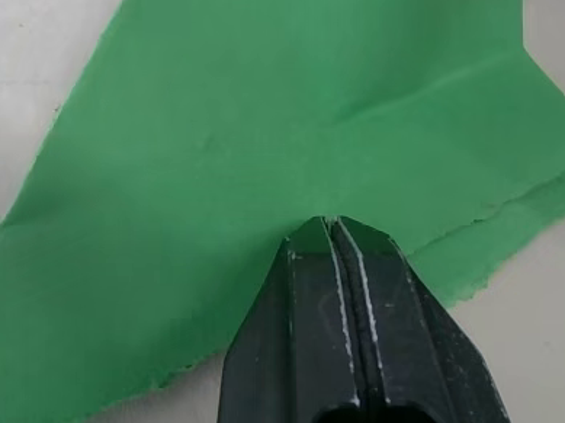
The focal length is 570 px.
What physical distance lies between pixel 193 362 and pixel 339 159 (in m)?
0.05

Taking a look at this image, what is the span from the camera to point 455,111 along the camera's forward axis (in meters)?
0.12

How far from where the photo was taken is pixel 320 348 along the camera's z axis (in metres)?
0.06

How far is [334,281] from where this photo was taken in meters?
0.07

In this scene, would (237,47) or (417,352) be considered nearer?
(417,352)

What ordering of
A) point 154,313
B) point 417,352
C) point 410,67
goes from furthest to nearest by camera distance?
1. point 410,67
2. point 154,313
3. point 417,352

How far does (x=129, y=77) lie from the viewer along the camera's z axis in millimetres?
102

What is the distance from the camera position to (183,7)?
109 mm

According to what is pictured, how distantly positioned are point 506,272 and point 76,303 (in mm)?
80

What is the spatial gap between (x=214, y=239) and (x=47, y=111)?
0.04 metres

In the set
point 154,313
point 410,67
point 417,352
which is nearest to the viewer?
point 417,352

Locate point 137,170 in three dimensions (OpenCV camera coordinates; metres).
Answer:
(-0.024, -0.007, 0.095)

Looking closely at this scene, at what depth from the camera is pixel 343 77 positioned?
0.387 feet

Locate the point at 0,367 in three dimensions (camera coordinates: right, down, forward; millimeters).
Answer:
(-39, 21, 78)

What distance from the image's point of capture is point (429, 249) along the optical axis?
10.8 centimetres

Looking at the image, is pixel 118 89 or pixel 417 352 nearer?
pixel 417 352

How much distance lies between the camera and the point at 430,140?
11.9cm

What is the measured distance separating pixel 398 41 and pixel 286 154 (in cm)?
3.8

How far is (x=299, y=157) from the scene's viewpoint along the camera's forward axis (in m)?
0.11

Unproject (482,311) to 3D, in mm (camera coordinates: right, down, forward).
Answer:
(38, 19, 110)

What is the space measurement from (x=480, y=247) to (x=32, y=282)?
8.0 centimetres

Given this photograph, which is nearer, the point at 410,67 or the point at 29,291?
the point at 29,291

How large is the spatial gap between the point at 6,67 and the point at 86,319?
5.7 cm
